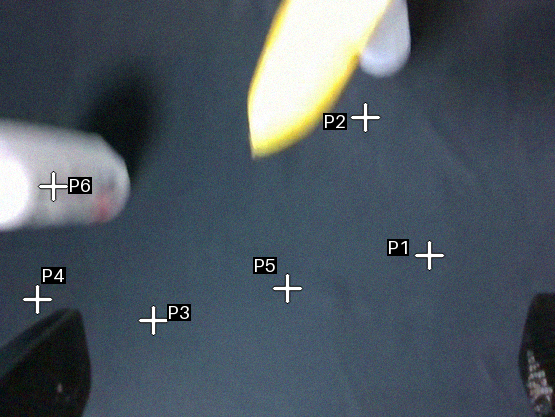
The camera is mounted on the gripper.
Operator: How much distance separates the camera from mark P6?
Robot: In camera coordinates, mark P6 has a depth of 33.0 centimeters.
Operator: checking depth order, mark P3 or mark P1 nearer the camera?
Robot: For mark P3 versus mark P1, closer to the camera is mark P1.
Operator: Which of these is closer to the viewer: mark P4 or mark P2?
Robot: Comparing mark P4 and mark P2, the smaller distance from the camera belongs to mark P2.
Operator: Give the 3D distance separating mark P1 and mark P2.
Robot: The distance from mark P1 to mark P2 is 10.1 centimeters.
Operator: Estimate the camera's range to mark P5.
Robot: Looking through the camera, mark P5 is about 37.3 centimeters away.
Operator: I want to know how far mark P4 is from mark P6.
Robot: Measured in 3D, the distance from mark P4 to mark P6 is 14.4 centimeters.
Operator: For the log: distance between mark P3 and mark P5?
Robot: Mark P3 and mark P5 are 11.1 centimeters apart.
